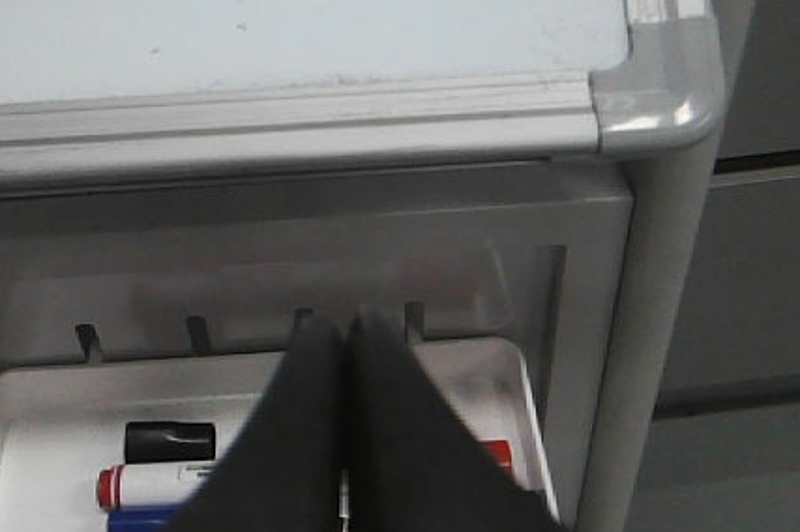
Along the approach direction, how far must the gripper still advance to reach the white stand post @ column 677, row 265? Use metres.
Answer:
~0.161 metres
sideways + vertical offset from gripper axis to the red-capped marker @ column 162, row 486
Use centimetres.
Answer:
left by 6.1 centimetres, down by 15.1 centimetres
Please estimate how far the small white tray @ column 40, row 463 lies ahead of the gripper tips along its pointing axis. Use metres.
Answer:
~0.176 metres
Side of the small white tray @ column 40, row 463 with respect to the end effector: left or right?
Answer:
left
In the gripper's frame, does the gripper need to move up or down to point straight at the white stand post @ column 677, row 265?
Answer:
down
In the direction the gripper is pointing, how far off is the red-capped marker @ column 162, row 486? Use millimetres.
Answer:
~154 millimetres
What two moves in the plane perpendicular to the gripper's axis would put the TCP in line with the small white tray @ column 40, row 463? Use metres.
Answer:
left by 0.110 metres, down by 0.159 metres
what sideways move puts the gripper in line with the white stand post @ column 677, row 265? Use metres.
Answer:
right by 0.107 metres
